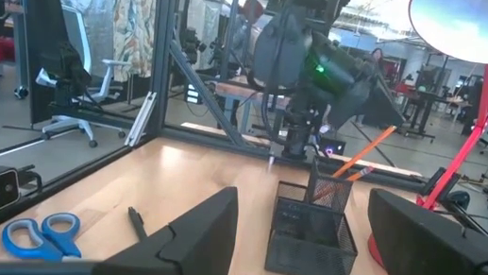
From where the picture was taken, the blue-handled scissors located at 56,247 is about 14 inches away.
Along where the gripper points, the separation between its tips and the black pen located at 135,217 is 11 inches.
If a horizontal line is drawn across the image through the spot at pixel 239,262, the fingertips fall above it.
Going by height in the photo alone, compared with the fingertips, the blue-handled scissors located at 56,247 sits lower.
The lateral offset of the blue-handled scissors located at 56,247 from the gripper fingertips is 10 inches to the left.
